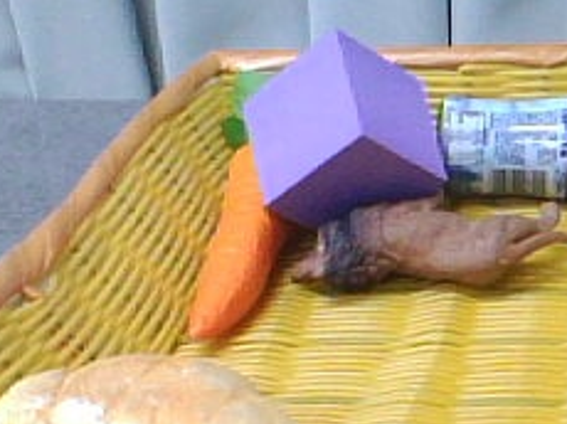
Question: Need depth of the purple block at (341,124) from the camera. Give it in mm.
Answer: roughly 493 millimetres

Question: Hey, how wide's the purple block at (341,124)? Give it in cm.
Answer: roughly 8.0 centimetres

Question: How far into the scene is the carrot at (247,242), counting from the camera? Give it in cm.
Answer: roughly 50.6 centimetres

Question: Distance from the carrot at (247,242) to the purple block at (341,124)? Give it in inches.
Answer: roughly 2.4 inches

